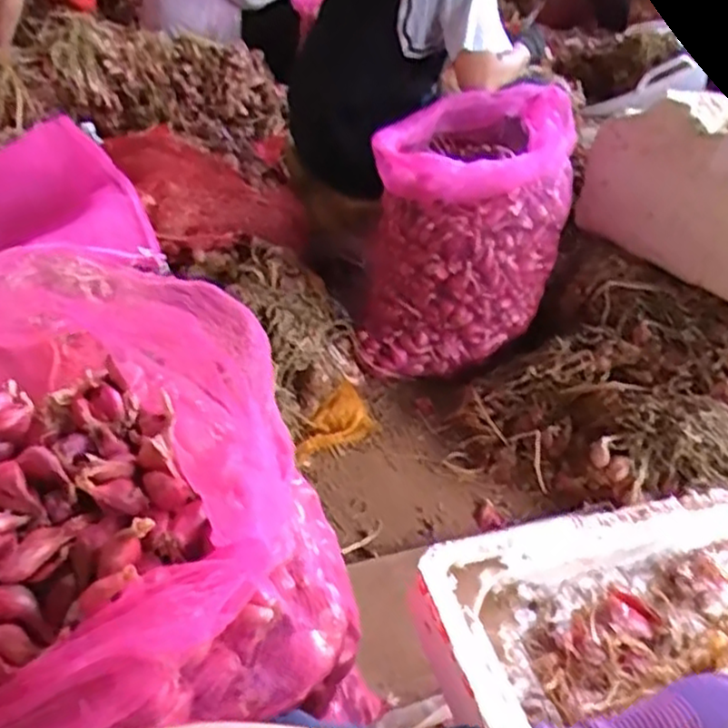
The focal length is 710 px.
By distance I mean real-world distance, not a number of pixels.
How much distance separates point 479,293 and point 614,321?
237 mm

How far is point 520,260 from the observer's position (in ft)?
3.957

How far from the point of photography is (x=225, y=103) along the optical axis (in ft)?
7.011

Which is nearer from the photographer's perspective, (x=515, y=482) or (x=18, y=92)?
(x=515, y=482)

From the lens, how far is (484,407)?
1218 mm

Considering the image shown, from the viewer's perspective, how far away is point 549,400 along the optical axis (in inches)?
47.09

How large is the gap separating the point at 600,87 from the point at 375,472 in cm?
132.1

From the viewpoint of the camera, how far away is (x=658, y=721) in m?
0.260

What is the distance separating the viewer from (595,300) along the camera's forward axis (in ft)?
4.152

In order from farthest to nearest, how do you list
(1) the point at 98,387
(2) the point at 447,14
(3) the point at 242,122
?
(3) the point at 242,122 → (2) the point at 447,14 → (1) the point at 98,387

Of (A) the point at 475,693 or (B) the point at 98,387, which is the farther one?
(B) the point at 98,387

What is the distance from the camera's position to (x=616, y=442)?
106.8 cm

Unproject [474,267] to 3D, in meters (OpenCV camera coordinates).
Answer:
(0.186, -0.163, 1.198)

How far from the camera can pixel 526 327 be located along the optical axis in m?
1.278

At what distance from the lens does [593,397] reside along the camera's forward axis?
114.9 centimetres

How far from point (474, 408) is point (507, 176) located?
390mm

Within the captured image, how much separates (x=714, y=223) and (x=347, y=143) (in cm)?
74.1

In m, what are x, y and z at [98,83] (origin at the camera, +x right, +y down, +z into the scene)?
(-0.725, -0.765, 1.945)

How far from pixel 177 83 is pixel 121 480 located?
6.051ft

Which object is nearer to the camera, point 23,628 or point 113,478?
point 23,628

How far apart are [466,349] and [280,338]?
33.1 cm

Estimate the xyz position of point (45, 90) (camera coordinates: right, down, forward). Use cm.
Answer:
(-83.5, -71.9, 186.9)

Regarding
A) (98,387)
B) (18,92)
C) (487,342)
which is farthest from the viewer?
(18,92)
